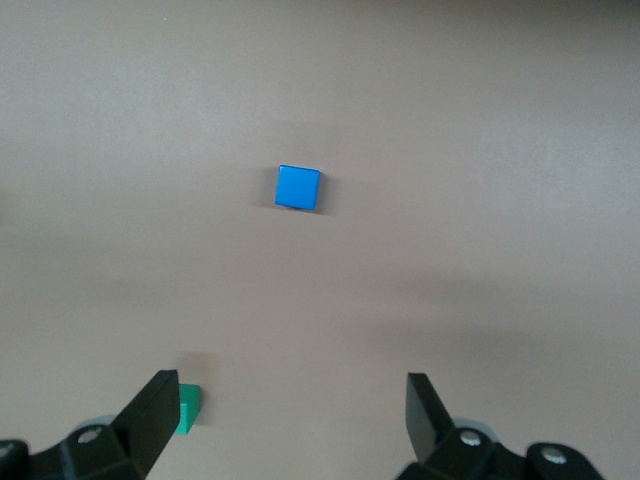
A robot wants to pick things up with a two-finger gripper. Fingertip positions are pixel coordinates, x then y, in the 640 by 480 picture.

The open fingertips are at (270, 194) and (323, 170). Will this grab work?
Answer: Yes

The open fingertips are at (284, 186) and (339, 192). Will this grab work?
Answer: No

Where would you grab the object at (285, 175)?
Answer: [[271, 183], [326, 190]]

